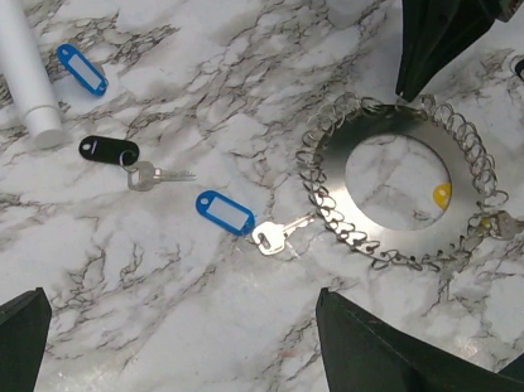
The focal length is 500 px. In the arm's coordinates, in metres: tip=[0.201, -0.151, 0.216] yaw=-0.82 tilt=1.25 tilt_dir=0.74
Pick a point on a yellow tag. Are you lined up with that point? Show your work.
Yellow tag: at (442, 194)
Going straight down, the gripper lands at: (181, 376)
Offset right in the image: about 0.207 m
Offset up in the image: about 0.142 m
Image right, in the arm's axes = (cos(yaw), sin(yaw)) = (cos(-0.82), sin(-0.82)) = (0.682, -0.731)
Image up, in the arm's axes = (-sin(yaw), cos(yaw)) = (0.731, 0.682)
Move = offset right * image right + offset up * image up = 0.207 * (0.682, -0.731) + 0.142 * (0.731, 0.682) = (0.245, -0.054) m
Target = tip + move = (0.201, -0.151) + (0.245, -0.054) = (0.446, -0.205) m
Distance to move = sqrt(0.245^2 + (-0.054)^2) = 0.251 m
Lined up (within 0.02 m)? 0.251 >= 0.02, so no
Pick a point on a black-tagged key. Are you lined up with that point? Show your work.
Black-tagged key: at (121, 153)
Going straight down, the gripper lands at: (181, 376)
Offset right in the image: about -0.050 m
Offset up in the image: about 0.170 m
Image right, in the arm's axes = (cos(yaw), sin(yaw)) = (cos(-0.82), sin(-0.82)) = (0.682, -0.731)
Image up, in the arm's axes = (-sin(yaw), cos(yaw)) = (0.731, 0.682)
Move = offset right * image right + offset up * image up = -0.050 * (0.682, -0.731) + 0.170 * (0.731, 0.682) = (0.090, 0.152) m
Target = tip + move = (0.201, -0.151) + (0.090, 0.152) = (0.291, 0.001) m
Distance to move = sqrt(0.090^2 + 0.152^2) = 0.177 m
Lined up (within 0.02 m)? 0.177 >= 0.02, so no
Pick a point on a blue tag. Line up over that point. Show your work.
Blue tag: at (215, 207)
Going straight down, the gripper lands at: (181, 376)
Offset right in the image: about 0.024 m
Offset up in the image: about 0.125 m
Image right, in the arm's axes = (cos(yaw), sin(yaw)) = (cos(-0.82), sin(-0.82)) = (0.682, -0.731)
Image up, in the arm's axes = (-sin(yaw), cos(yaw)) = (0.731, 0.682)
Move = offset right * image right + offset up * image up = 0.024 * (0.682, -0.731) + 0.125 * (0.731, 0.682) = (0.108, 0.068) m
Target = tip + move = (0.201, -0.151) + (0.108, 0.068) = (0.309, -0.083) m
Distance to move = sqrt(0.108^2 + 0.068^2) = 0.128 m
Already lined up (within 0.02 m)? 0.128 >= 0.02, so no
